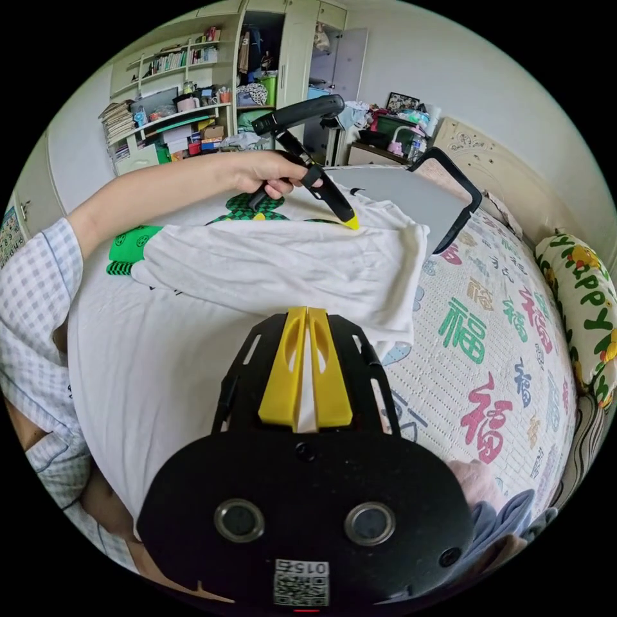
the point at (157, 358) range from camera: 16 centimeters
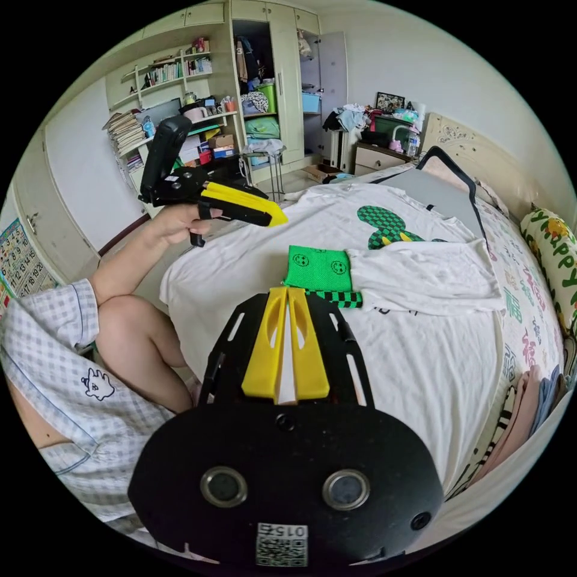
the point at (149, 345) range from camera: 28 centimeters
